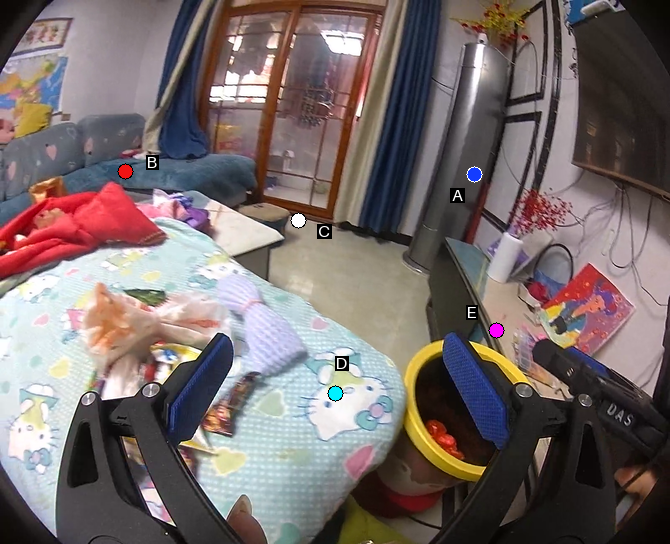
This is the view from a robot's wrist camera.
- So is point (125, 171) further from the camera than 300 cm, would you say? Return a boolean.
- False
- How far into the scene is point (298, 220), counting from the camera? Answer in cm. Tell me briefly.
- Estimated at 225.4 cm.
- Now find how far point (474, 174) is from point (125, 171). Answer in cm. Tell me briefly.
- About 261.5 cm, straight-line.
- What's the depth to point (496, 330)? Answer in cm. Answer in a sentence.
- The depth is 61.5 cm.
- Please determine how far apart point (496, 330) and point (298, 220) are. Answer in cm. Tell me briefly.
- Close to 191.0 cm.
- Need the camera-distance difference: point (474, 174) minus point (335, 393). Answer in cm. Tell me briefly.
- Around 128.0 cm, I think.
